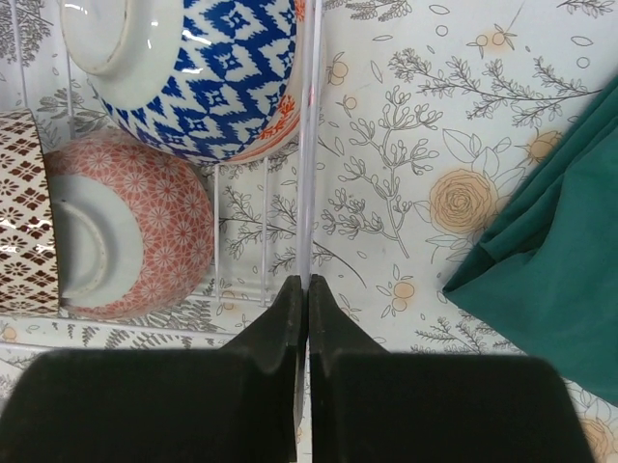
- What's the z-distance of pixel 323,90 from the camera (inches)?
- It's 8.9 in away.
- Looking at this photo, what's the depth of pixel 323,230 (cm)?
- Pixel 323,230 sits about 24.2 cm away.
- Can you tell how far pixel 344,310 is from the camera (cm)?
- I'd say 25.1 cm.
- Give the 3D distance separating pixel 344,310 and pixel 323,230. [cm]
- ~5.5 cm
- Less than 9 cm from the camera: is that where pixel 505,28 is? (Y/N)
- N.
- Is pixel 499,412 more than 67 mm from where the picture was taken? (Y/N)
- N.
